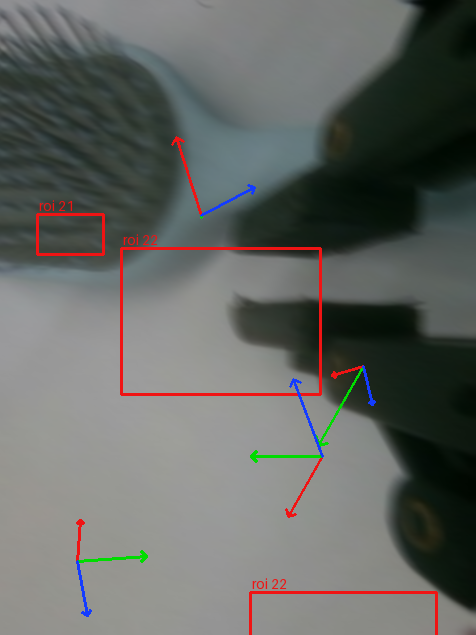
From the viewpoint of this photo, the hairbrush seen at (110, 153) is 0.093 m away.
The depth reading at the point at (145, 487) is 0.154 m.
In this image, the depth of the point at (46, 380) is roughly 0.165 m.
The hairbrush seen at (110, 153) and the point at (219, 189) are 0.025 m apart.
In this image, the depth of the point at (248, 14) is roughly 0.127 m.
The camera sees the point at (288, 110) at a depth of 0.127 m.
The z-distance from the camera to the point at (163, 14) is 0.136 m.
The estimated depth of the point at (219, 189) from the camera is 0.096 m.
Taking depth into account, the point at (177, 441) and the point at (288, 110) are 0.112 m apart.
